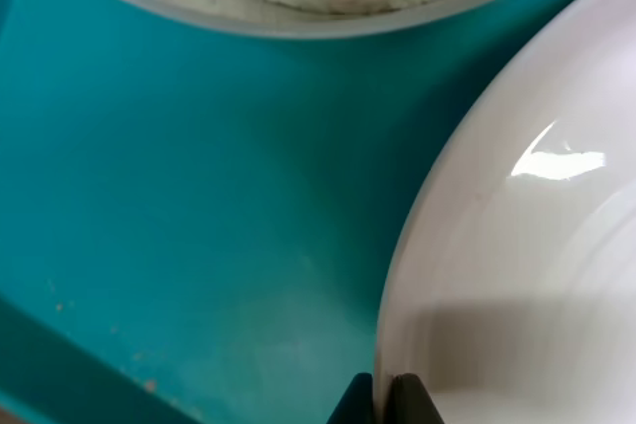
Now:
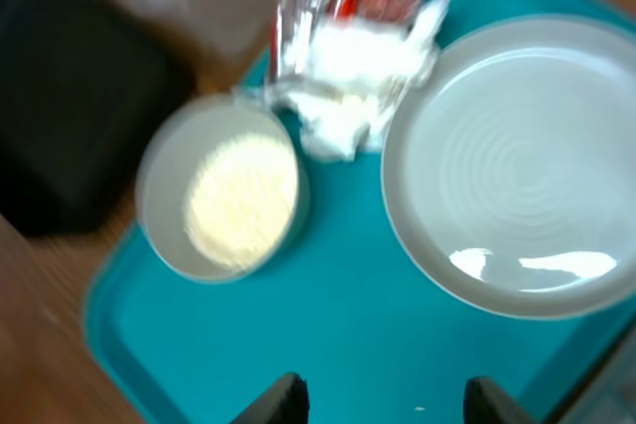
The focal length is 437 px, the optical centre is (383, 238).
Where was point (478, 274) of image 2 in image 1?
out of view
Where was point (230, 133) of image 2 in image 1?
out of view
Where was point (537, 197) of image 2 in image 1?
out of view
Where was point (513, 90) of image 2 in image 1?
out of view
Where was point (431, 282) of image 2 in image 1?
out of view
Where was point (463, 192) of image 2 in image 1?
out of view
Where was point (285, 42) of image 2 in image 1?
out of view
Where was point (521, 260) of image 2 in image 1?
out of view
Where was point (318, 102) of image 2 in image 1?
out of view
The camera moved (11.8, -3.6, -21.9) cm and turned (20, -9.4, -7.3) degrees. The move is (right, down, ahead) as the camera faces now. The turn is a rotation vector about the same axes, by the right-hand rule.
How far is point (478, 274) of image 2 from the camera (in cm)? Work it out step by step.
In image 1: out of view, so can't triangulate
Depth by eye ≈ 27.9 cm
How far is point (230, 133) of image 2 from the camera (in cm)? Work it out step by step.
In image 1: out of view, so can't triangulate
Depth by eye ≈ 31.6 cm
